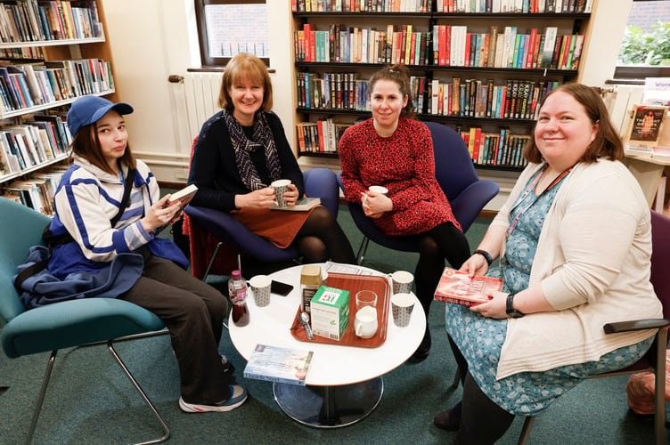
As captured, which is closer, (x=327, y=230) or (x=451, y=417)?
(x=451, y=417)

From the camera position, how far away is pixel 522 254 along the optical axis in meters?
1.54

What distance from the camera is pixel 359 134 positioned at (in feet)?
7.64

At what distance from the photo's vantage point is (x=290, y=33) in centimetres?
329

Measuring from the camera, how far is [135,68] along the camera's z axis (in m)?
3.82

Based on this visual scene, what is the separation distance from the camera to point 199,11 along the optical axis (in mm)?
3701

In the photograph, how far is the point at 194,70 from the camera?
3.73 meters

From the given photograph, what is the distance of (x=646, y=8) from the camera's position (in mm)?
3084

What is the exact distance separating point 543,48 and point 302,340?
8.76ft

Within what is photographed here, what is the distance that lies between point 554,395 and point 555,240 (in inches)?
18.2

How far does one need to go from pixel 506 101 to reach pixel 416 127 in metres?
1.26

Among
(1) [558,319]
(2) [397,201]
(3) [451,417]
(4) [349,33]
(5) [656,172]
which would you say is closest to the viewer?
(1) [558,319]

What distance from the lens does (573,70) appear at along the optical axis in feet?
9.83

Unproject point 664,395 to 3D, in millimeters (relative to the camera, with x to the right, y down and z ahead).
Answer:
(1074, 565, 1436)

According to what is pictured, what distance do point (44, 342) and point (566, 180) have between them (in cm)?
174

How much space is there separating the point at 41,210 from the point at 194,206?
4.92 ft

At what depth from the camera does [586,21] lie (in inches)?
115

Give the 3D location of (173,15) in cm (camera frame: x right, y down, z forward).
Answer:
(-131, -168, 357)

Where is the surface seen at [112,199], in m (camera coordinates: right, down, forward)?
(-0.86, -0.09, 1.71)

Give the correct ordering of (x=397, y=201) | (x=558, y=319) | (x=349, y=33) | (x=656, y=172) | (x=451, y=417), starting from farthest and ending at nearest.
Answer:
1. (x=349, y=33)
2. (x=656, y=172)
3. (x=397, y=201)
4. (x=451, y=417)
5. (x=558, y=319)

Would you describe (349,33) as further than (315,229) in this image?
Yes

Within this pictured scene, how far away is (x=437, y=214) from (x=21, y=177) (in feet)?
9.02

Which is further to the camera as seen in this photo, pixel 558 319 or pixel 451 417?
pixel 451 417
